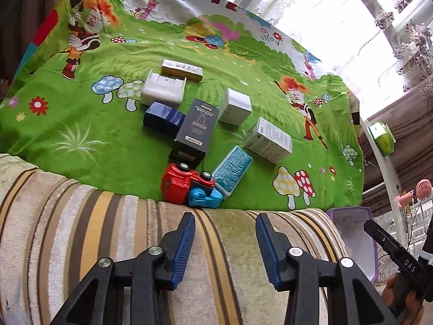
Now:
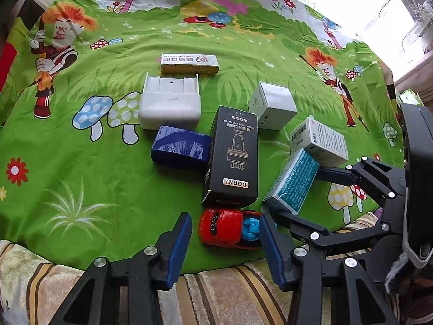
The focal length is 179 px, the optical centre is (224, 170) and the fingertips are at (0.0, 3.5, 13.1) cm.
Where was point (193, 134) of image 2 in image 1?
[174, 110]
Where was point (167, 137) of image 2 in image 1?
[157, 108]
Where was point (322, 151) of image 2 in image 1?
[267, 141]
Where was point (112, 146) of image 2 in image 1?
[117, 108]
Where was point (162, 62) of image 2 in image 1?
[163, 65]
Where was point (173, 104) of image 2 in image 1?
[165, 91]
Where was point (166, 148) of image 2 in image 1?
[154, 112]
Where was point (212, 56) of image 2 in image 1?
[199, 68]
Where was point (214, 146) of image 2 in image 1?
[185, 117]
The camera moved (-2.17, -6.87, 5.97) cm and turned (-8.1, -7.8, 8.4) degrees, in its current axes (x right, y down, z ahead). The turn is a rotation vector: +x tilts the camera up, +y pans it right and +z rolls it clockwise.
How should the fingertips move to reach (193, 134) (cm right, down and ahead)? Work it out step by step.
Same point in image 1: (174, 110)
Lens distortion: too large to triangulate
Depth ≈ 15.3 cm
Right of the camera = (x - centre x) · depth / focal length = (193 - 224) · 15.3 / 179 = -2.6 cm
Down from the camera = (y - centre y) · depth / focal length = (134 - 170) · 15.3 / 179 = -3.1 cm
Offset = (right, down, depth) - fingertips = (-2.6, -3.1, 15.3) - (0.0, 3.5, 13.1) = (-2.6, -6.6, 2.2) cm
Is that point where the fingertips would close? no
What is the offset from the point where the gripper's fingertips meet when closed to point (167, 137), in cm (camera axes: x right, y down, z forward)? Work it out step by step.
Same point in image 1: (157, 108)
Lens distortion: too large to triangulate
Depth ≈ 14.4 cm
Right of the camera ≈ -4.8 cm
Down from the camera ≈ -2.8 cm
Offset = (right, down, depth) - fingertips = (-4.8, -2.8, 14.4) - (0.0, 3.5, 13.1) = (-4.8, -6.3, 1.3) cm
Is that point where the fingertips would close? no
